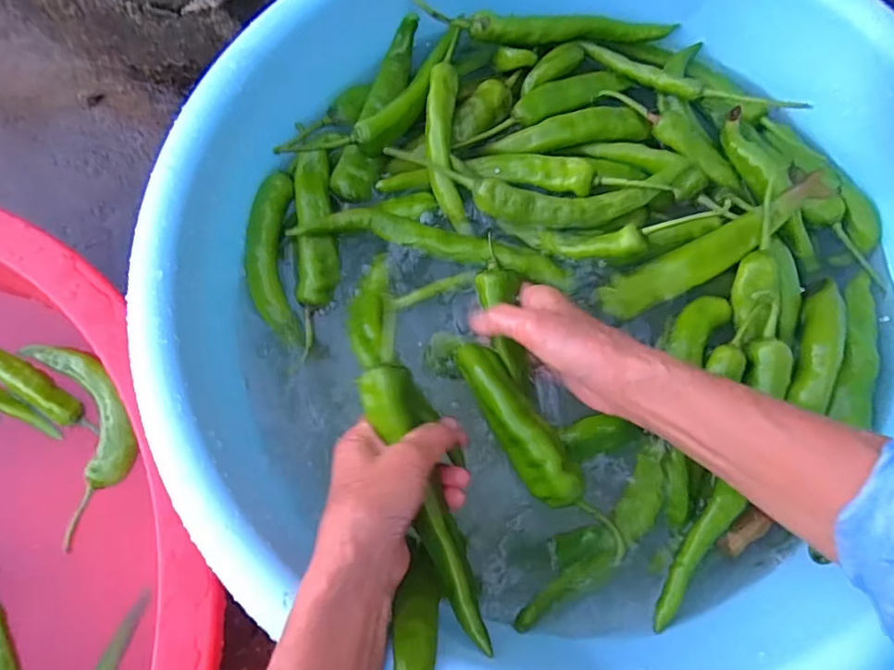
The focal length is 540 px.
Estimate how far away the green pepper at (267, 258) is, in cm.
42.2
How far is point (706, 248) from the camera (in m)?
0.39
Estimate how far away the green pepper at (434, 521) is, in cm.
33.0
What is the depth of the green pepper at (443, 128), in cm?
43.2
